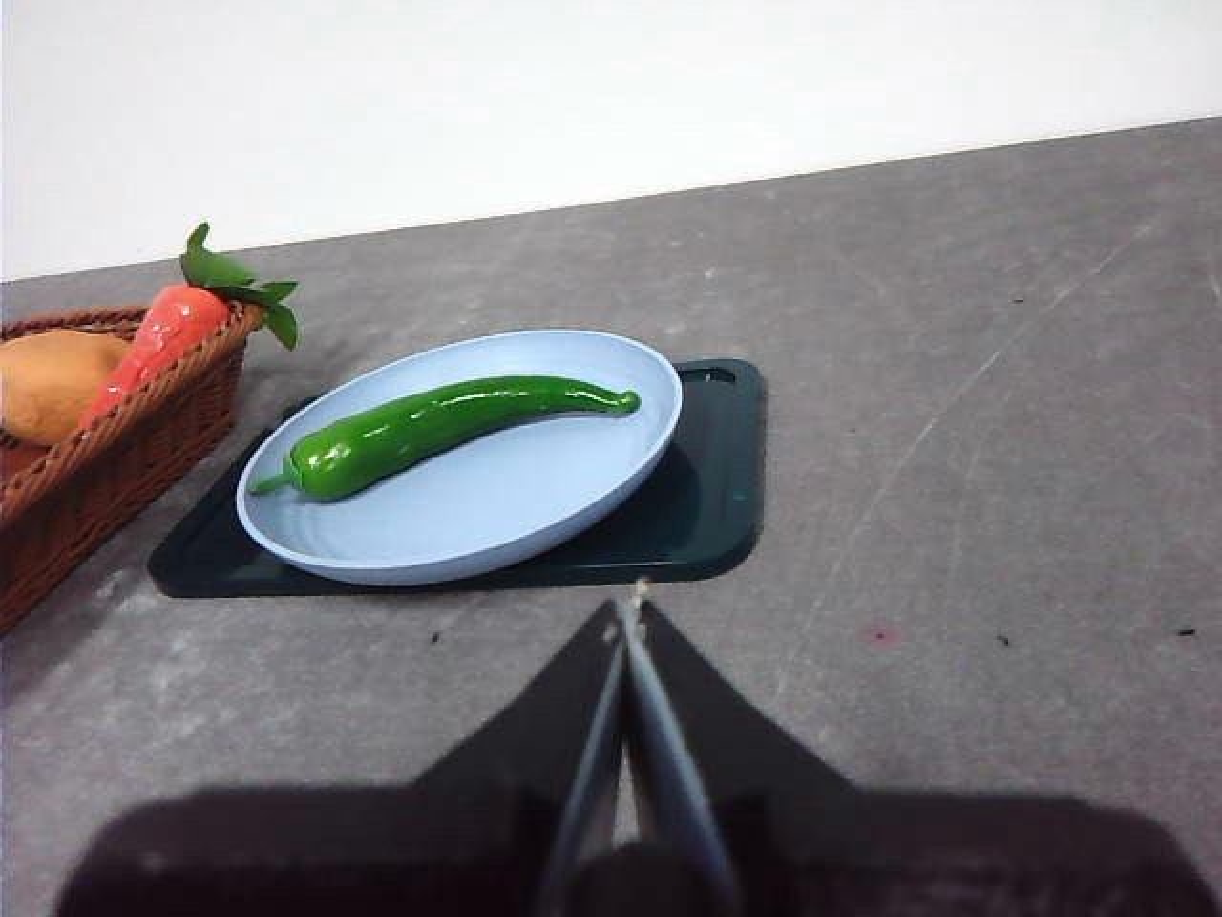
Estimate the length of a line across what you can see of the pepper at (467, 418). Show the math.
Real size ≈ 16.0 cm
Edges: (249, 484), (589, 382)
Size in the image = √((589 - 249)² + (484 - 382)²) = 355 px
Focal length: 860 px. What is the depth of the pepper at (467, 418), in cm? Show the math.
Depth = focal length · real size / size in the image = 860 · 16.0 / 355 = 38.8 cm
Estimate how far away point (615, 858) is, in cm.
9.9
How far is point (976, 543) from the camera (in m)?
0.309
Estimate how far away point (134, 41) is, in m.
0.733
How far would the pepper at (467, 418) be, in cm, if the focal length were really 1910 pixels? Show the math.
Depth = focal length · real size / size in the image = 1910 · 16.0 / 355 = 86.1 cm
